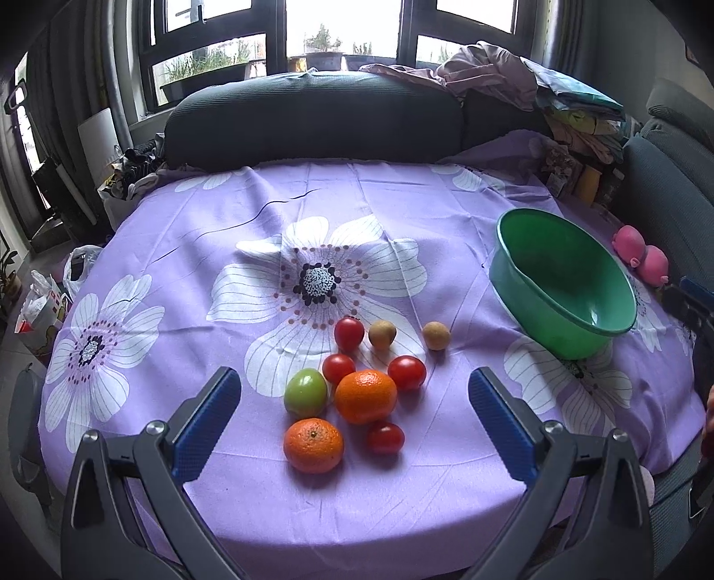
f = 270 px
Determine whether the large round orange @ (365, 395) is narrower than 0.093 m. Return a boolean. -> true
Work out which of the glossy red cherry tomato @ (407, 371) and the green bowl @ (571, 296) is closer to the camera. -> glossy red cherry tomato
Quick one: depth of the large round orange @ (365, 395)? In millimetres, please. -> 181
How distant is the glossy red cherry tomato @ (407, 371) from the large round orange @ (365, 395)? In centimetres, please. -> 4.5
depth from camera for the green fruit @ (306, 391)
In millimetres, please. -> 191
